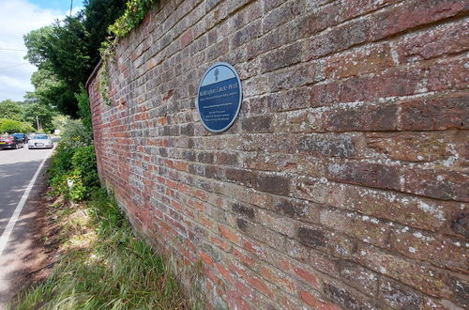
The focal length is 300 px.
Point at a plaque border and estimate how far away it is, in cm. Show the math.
Position in the image: (240, 96)
Endpoints: (216, 132), (224, 62)
Size in the image = sqrt((224 - 216)^2 + (132 - 62)^2) = 70 px
True size ≈ 39.0 cm
Distance from the camera = focal length * true size / size in the image = 300 * 39.0 / 70 = 167.1 cm
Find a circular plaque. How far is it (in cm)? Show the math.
Position in the image: (219, 97)
Endpoints: (215, 131), (223, 62)
Size in the image = sqrt((223 - 215)^2 + (131 - 62)^2) = 69 px
True size ≈ 40.0 cm
Distance from the camera = focal length * true size / size in the image = 300 * 40.0 / 69 = 173.9 cm
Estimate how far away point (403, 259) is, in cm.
118.1
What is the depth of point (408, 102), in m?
1.151
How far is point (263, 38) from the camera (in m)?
1.492
